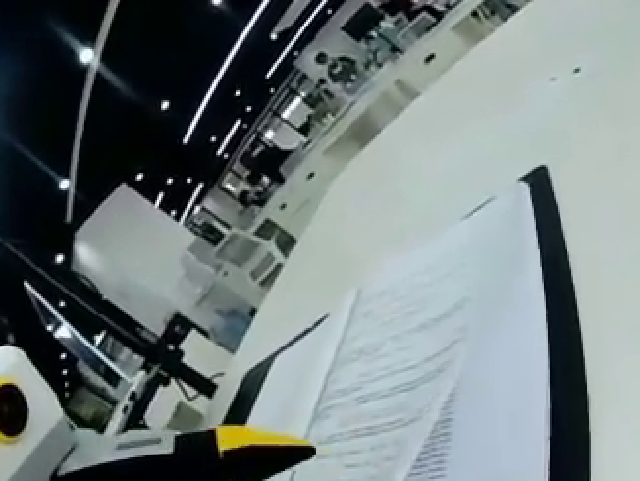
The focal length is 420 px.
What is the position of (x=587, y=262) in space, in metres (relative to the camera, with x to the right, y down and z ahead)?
(0.128, 0.005, 0.170)

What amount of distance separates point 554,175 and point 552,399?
0.542 feet

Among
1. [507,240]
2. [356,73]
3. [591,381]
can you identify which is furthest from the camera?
[356,73]

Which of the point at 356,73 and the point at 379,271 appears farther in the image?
the point at 356,73

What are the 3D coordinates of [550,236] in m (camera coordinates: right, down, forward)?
(0.127, -0.007, 0.207)

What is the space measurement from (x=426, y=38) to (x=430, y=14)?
1562 millimetres

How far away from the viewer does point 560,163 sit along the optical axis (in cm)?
24.7

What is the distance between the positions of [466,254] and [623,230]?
116 mm

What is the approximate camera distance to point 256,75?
5.781m

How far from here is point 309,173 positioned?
2.850 m

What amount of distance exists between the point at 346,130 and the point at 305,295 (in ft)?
7.866

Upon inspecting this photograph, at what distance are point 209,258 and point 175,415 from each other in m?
2.285

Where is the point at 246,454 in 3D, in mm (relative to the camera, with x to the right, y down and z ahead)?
(-36, 100, 176)

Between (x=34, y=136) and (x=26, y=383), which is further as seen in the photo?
(x=34, y=136)

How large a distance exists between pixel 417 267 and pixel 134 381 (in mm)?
480

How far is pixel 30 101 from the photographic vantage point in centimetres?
277.0

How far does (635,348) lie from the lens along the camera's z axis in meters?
0.118

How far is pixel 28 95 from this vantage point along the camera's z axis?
106.24 inches

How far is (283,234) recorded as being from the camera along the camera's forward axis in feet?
11.345

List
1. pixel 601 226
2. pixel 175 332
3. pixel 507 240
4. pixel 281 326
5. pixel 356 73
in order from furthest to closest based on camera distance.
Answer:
pixel 356 73 → pixel 175 332 → pixel 281 326 → pixel 507 240 → pixel 601 226

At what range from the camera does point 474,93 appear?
22.29 inches

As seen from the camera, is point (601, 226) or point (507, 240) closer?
point (601, 226)

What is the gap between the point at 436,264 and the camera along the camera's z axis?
0.292 m
